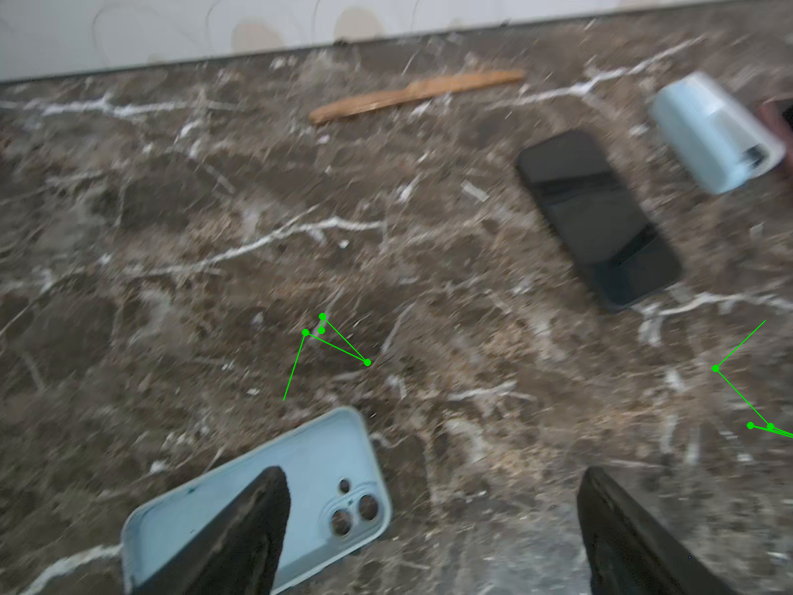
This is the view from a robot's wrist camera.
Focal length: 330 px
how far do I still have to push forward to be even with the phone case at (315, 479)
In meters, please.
0.081
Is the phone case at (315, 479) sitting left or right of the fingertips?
left
